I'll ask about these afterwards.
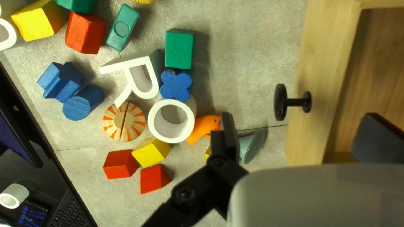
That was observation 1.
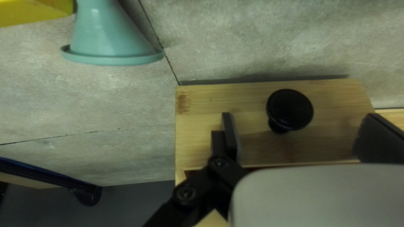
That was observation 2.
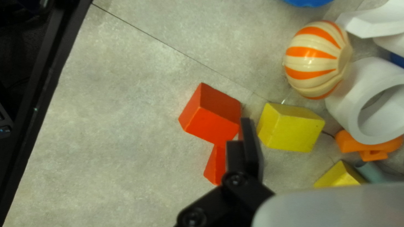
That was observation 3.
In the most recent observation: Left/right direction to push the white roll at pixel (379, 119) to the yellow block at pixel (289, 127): left.
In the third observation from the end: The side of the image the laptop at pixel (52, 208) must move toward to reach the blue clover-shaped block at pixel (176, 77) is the right.
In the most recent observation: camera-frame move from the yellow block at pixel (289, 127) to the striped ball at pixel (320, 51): 0.9 cm to the right, 5.1 cm up and 4.0 cm back
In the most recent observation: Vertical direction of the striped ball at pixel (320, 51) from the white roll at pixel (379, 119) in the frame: up
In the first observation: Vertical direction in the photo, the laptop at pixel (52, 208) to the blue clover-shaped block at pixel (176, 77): up.
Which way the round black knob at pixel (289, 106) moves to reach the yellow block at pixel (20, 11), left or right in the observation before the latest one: left.
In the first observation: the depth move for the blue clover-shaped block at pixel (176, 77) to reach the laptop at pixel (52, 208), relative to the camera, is farther
